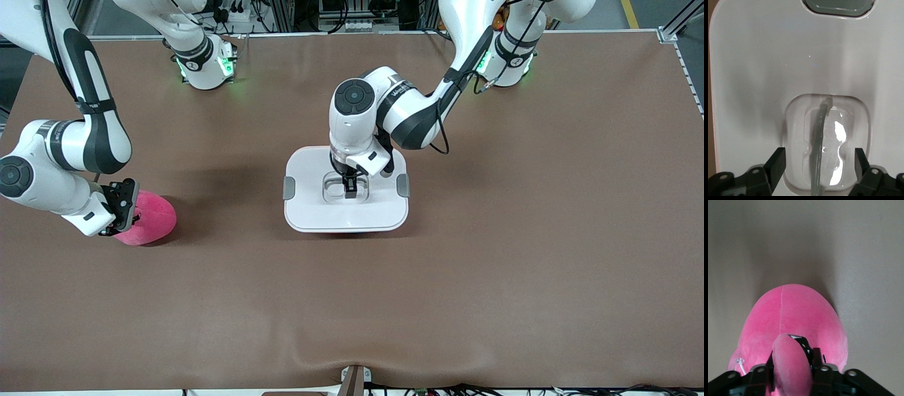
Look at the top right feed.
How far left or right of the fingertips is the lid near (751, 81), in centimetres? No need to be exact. left: 8 cm
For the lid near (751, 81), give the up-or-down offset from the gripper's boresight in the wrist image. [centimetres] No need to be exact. up: 8 cm
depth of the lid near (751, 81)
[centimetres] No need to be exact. 17 cm
